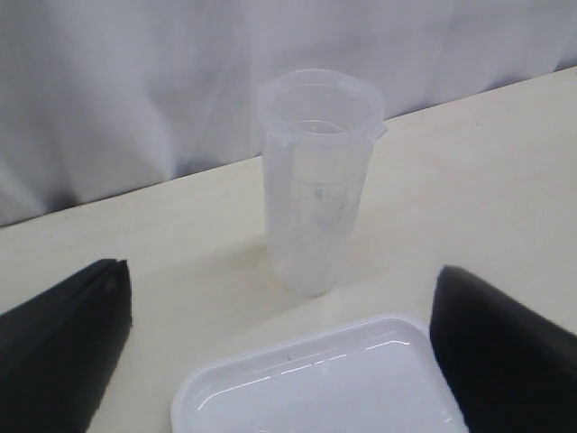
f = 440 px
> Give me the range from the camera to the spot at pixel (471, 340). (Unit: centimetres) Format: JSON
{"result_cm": 9.1}
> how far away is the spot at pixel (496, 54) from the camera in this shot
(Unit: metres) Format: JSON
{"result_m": 0.608}
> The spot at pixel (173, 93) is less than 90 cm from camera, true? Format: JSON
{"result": true}
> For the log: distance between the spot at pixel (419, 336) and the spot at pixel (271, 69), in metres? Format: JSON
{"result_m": 0.287}
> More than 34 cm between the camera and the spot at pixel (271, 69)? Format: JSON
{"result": true}
